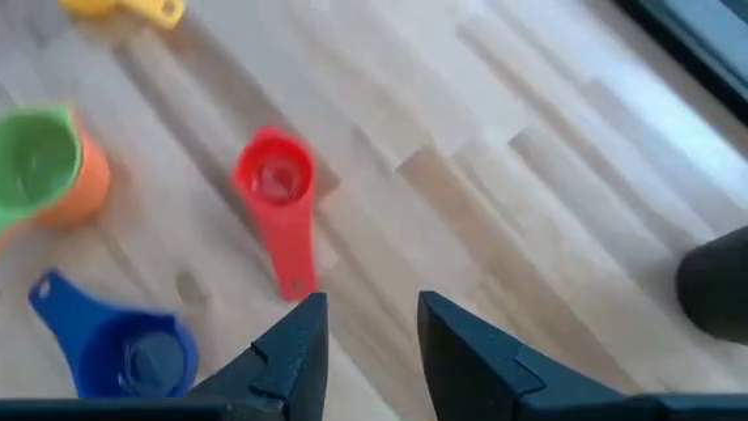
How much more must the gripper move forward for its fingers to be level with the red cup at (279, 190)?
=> 249 millimeters
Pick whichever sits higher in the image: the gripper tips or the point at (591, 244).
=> the point at (591, 244)
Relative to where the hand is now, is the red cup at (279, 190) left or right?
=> left
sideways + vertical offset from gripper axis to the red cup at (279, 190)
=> 61 millimeters left, then 31 millimeters down
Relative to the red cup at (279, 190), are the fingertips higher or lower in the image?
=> lower
